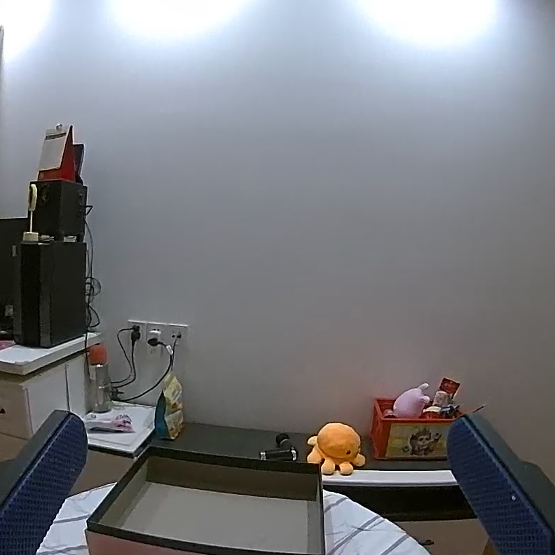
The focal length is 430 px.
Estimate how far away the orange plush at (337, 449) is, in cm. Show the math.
Physical size: about 17.6 cm
Endpoints: (307, 449), (361, 449)
Size in pixels = 361 - 307 = 54 px
Depth = focal length * physical size / size in pixels = 430 * 17.6 / 54 = 140.1 cm
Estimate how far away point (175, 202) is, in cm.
160.5
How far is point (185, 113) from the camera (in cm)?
157.8
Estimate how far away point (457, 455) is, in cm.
10.3
